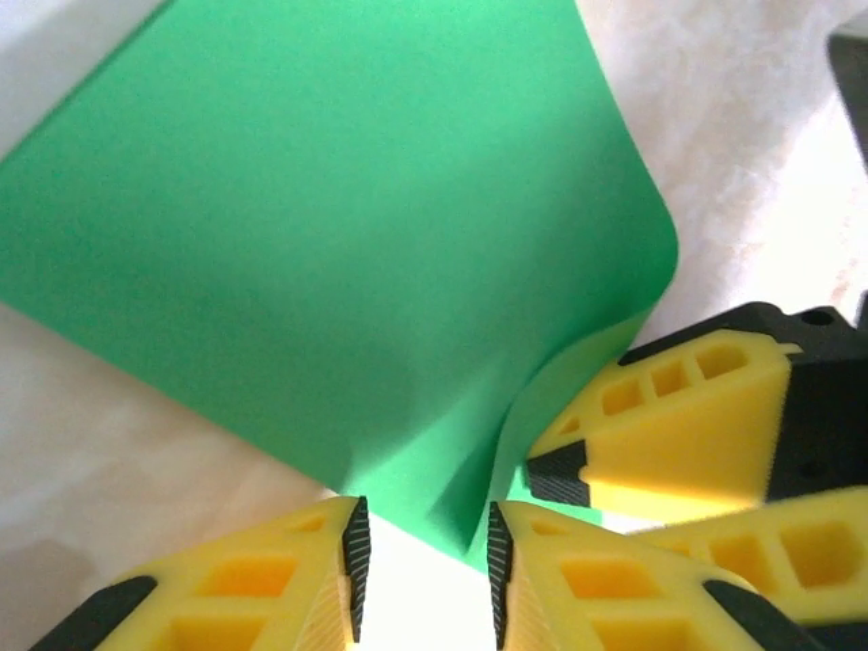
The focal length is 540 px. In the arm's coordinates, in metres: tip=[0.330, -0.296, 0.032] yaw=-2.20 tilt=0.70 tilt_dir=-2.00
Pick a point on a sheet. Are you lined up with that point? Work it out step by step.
Sheet: pixel (341, 244)
Going straight down, the gripper lands at: (378, 483)
Gap right in the picture ≈ -0.007 m
Gap up in the picture ≈ 0.048 m
Picture right, in the arm's axes = (cos(yaw), sin(yaw)) = (cos(-2.20), sin(-2.20)) = (-0.589, -0.808)
Picture up, in the arm's axes = (-sin(yaw), cos(yaw)) = (0.808, -0.589)
Move = gap right * picture right + gap up * picture up = -0.007 * (-0.589, -0.808) + 0.048 * (0.808, -0.589) = (0.043, -0.023) m
Goal = tip + move = (0.330, -0.296) + (0.043, -0.023) = (0.373, -0.319) m
Distance to move = sqrt(0.043^2 + (-0.023)^2) = 0.049 m
Lined up (within 0.02 m)? 0.049 >= 0.02, so no
